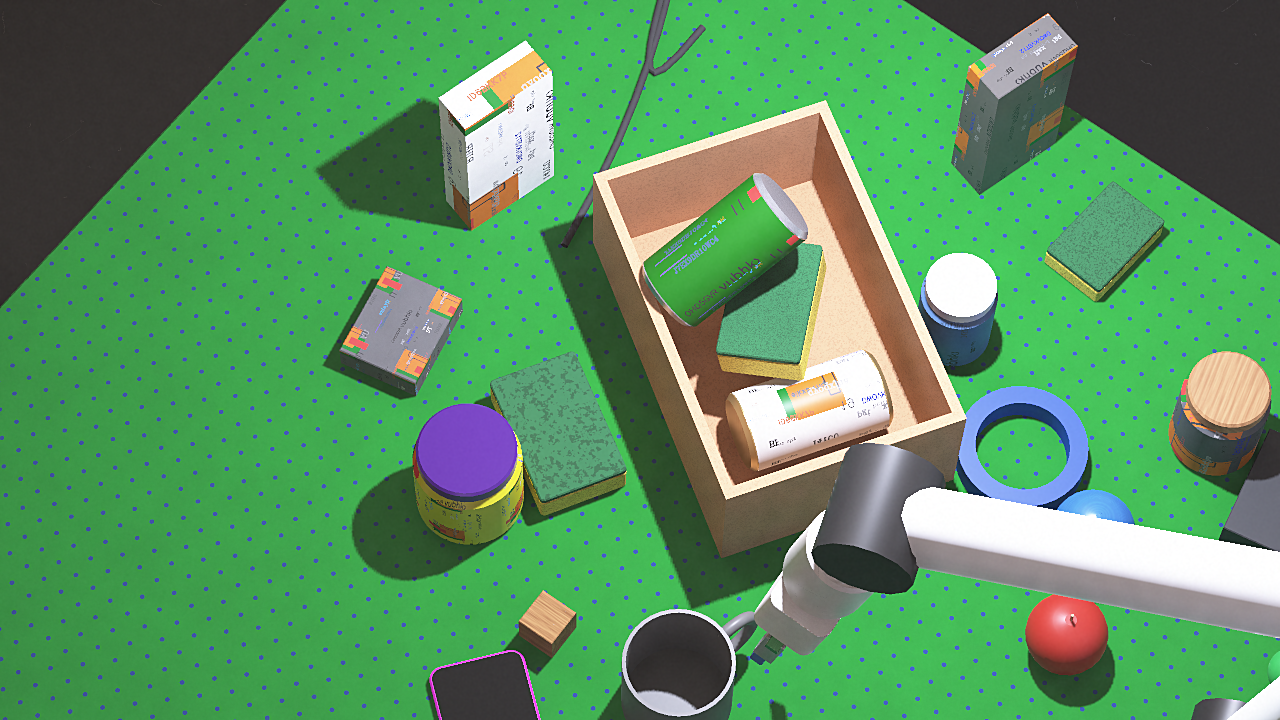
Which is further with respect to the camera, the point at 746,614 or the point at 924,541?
the point at 746,614

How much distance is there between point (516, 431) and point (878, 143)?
0.412 meters

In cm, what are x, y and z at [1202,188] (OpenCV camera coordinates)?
(62.1, -18.9, 414.5)

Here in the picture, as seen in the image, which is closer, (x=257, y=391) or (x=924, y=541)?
(x=924, y=541)

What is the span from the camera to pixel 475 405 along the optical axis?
9.654 feet

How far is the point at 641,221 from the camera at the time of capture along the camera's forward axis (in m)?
3.091

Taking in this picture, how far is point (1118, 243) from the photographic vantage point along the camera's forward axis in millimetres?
3091

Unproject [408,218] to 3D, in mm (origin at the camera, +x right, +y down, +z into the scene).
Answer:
(-192, -118, 3121)

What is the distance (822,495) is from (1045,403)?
0.694ft

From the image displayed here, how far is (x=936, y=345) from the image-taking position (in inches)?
119.59

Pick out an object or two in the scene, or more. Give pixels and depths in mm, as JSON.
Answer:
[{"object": "box", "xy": [497, 135], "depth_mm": 3005}, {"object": "mug", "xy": [682, 666], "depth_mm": 2952}]

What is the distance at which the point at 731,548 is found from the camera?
2984mm

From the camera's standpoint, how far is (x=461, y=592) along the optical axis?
2980 millimetres

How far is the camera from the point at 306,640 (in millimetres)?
2962

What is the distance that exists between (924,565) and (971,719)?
0.403 meters

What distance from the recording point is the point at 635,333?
305.2 centimetres

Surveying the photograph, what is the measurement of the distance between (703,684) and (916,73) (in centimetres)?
58.2

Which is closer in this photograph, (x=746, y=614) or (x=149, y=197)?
(x=746, y=614)
